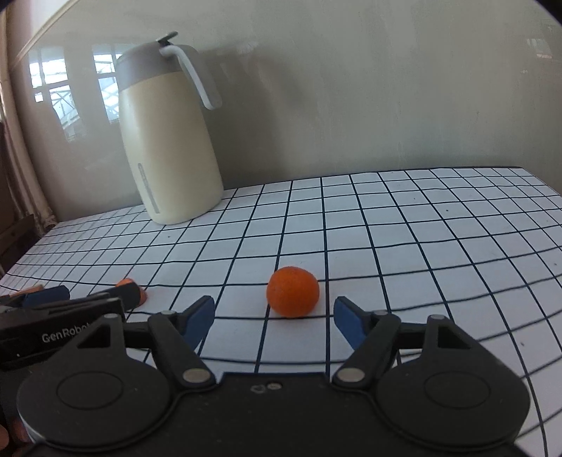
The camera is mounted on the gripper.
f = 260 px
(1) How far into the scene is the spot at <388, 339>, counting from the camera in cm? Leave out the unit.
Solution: 7.2
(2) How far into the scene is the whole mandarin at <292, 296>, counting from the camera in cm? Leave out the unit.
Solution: 17.8
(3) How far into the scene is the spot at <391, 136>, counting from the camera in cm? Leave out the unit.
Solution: 38.6
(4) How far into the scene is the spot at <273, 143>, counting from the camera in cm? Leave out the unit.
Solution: 42.5
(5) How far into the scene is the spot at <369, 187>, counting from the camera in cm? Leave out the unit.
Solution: 35.3
